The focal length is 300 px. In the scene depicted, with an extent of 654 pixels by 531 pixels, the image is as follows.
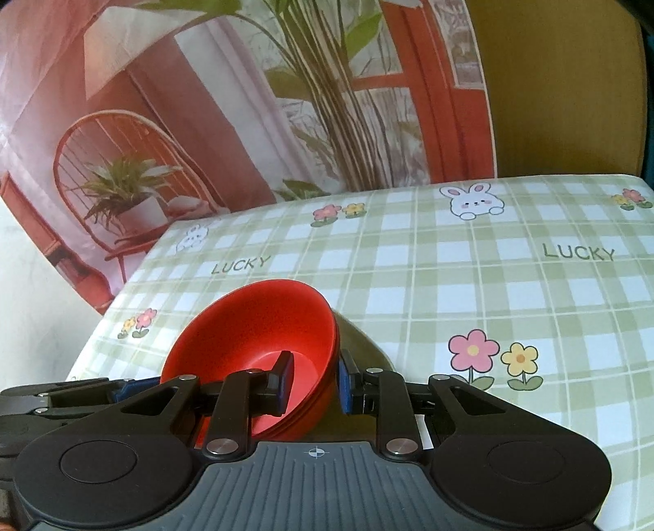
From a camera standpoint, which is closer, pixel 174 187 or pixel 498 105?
pixel 498 105

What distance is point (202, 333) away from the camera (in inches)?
8.38

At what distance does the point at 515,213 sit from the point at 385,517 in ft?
1.205

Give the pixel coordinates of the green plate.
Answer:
(364, 343)

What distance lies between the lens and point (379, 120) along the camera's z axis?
1.292ft

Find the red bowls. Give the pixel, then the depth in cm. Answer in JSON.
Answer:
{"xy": [262, 327], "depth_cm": 22.2}

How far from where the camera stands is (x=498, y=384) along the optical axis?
0.189 m

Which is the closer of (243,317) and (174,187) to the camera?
(243,317)

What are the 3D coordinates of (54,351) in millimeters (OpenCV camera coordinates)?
(-966, 248, 834)

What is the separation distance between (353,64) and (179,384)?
1.395 feet

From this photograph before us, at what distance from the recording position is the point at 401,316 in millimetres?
267

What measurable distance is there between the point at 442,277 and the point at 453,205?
12.8 centimetres

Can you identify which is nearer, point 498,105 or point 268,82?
point 498,105

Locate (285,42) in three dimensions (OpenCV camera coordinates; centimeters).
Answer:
(-3.6, -33.2, 32.2)

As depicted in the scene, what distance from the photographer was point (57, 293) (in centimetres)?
84.9

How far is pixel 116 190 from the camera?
0.579 meters

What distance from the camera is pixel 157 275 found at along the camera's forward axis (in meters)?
0.506

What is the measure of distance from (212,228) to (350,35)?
0.399m

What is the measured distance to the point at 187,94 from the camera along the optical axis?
40.0cm
